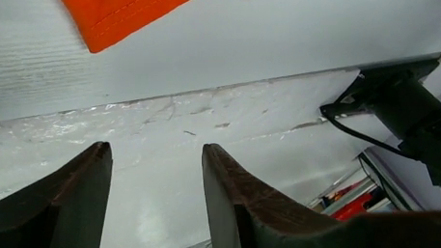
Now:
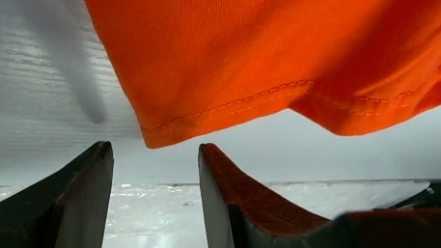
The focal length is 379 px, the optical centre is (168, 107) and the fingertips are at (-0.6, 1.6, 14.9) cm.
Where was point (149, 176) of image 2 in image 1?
[104, 93]
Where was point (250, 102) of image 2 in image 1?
out of view
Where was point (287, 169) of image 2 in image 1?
[228, 69]
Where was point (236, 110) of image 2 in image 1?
out of view
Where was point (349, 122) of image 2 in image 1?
out of view
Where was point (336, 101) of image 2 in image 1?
out of view
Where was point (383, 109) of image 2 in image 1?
out of view
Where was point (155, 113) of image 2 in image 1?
[88, 10]
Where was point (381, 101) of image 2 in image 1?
out of view
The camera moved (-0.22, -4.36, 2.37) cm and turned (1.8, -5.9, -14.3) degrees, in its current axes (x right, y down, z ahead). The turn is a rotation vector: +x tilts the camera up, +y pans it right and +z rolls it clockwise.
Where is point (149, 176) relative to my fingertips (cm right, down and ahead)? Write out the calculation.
Match in image 1: (104, 93)
Lens distortion: small
Corrected for the turn = (104, 93) rotated by (-1.8, 5.9, 14.3) degrees = (147, 95)
Disparity in y = 95 − 176 = -81 px
Pixels from centre = 95 − 107 = -12 px
Depth = (focal length × move down − pixels from centre × move ahead) / disparity = (379 × (-4.36) − (-12) × 2.37) / (-81) = (-1652.44 − (-28.44)) / (-81) = -1624 / (-81) = 20.0 cm
Right of the camera = (x − centre x) × depth / focal length = (149 − 168) × 20.0 / 379 = -1.0 cm
Down from the camera = (y − centre y) × depth / focal length = (176 − 107) × 20.0 / 379 = 3.6 cm
From the fingertips = (right, down, depth) − fingertips = (-1.0, 3.6, 20.0) − (-0.6, 1.6, 14.9) = (-0.4, 2.0, 5.1) cm
Would closing now pinch that exact spot? no
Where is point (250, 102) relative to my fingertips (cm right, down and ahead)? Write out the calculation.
Match in image 1: out of view, so can't triangulate
Estimated depth ≈ 15.1 cm
Right of the camera = (x − centre x) × depth / focal length = (250 − 168) × 15.1 / 379 = 3.3 cm
Down from the camera = (y − centre y) × depth / focal length = (102 − 107) × 15.1 / 379 = -0.2 cm
From the fingertips = (right, down, depth) − fingertips = (3.3, -0.2, 15.1) − (-0.6, 1.6, 14.9) = (3.9, -1.8, 0.2) cm
Would closing now pinch that exact spot? maybe
